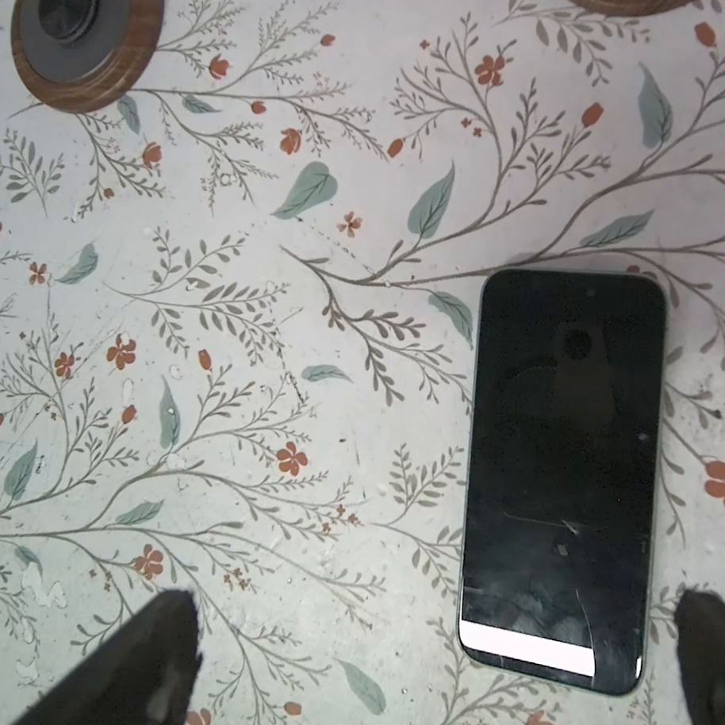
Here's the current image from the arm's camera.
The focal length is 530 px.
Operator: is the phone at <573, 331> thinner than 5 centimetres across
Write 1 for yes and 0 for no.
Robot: 0
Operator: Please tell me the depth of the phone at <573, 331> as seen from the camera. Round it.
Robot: ~20 centimetres
